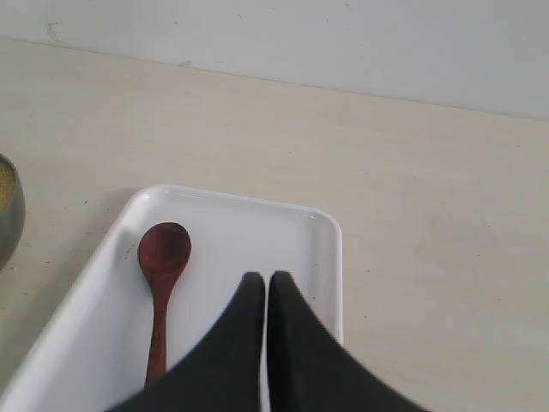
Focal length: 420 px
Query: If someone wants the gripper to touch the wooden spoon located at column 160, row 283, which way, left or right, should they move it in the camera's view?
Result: left
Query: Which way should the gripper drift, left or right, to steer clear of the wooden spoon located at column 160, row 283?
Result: right
